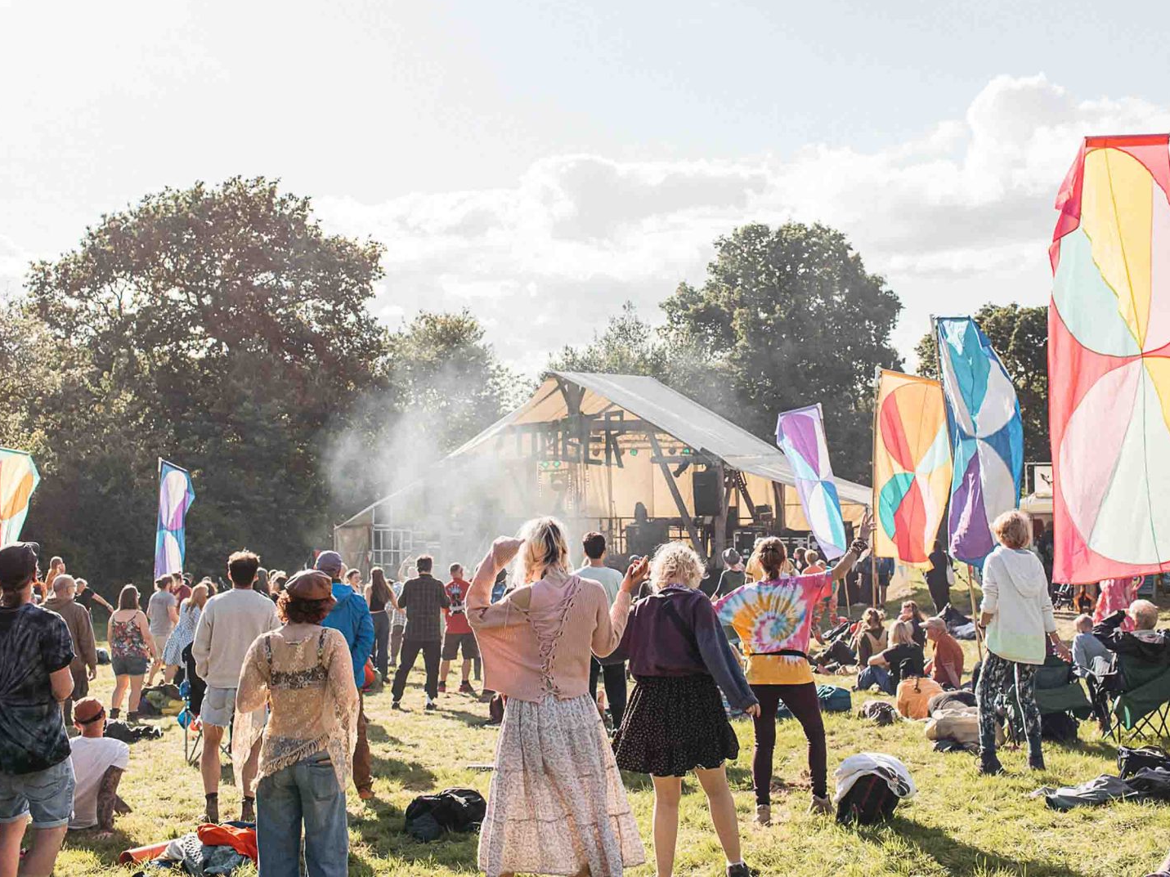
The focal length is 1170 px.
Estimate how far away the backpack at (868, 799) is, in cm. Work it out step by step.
Edge pixels: (838, 800), (900, 800)
Real size ≈ 31.5 cm
Size in the image = 900 - 838 = 62 px
Distance = focal length * real size / size in the image = 1170 * 31.5 / 62 = 594.4 cm
